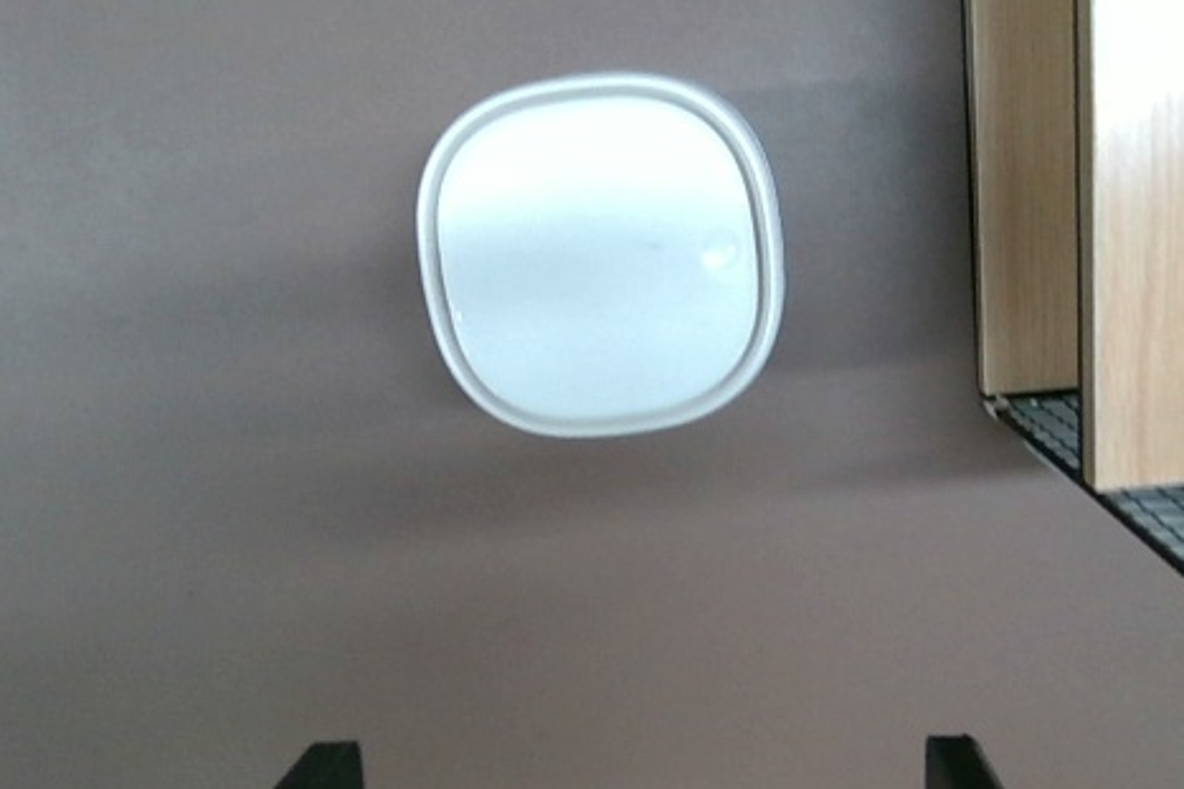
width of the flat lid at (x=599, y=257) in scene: 13.1 centimetres
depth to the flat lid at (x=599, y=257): 35.7 centimetres
